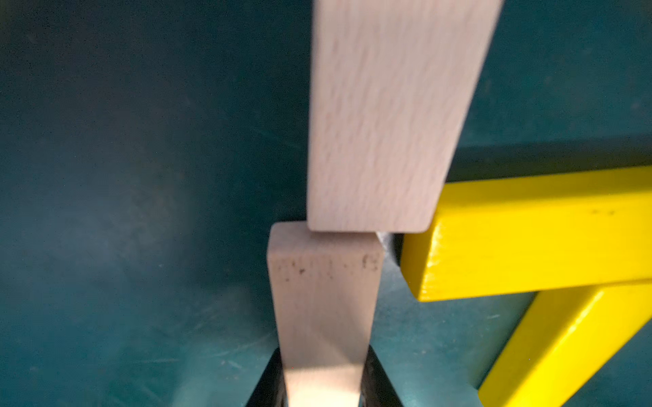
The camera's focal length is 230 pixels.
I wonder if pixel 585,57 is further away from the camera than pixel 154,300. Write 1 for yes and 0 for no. 0
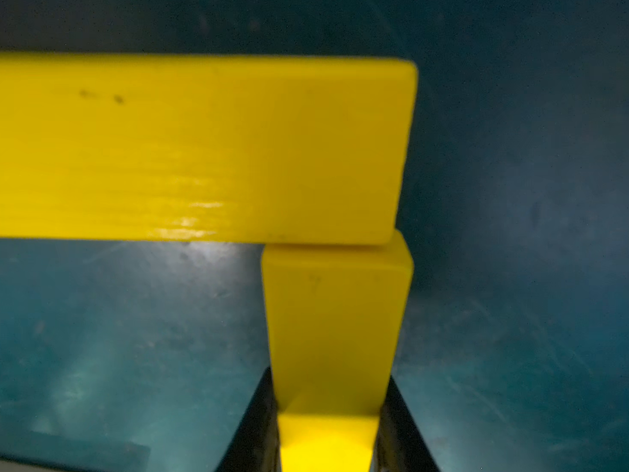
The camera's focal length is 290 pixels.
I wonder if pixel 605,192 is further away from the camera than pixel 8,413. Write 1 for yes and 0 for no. 0
